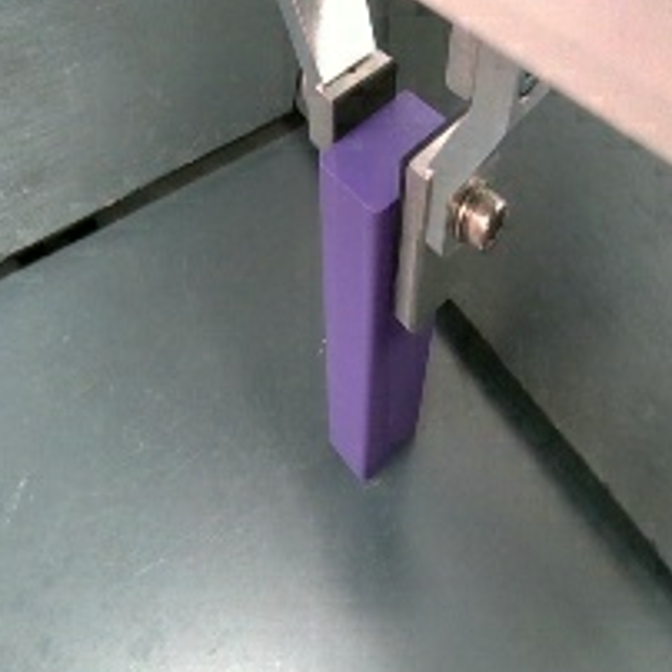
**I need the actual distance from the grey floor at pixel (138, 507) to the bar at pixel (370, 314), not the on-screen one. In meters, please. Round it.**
The segment joining the grey floor at pixel (138, 507) and the bar at pixel (370, 314) has a length of 0.11 m.

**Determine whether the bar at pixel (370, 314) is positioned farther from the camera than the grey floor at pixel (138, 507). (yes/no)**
No.

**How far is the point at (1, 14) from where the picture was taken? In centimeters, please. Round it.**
The estimated depth of the point at (1, 14) from the camera is 24 cm.

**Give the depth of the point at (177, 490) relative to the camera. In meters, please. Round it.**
Seen from the camera, the point at (177, 490) lies at a depth of 0.20 m.

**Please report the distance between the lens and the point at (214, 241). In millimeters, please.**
The estimated depth of the point at (214, 241) from the camera is 261 mm.

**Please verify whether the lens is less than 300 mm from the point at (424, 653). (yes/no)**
Yes.

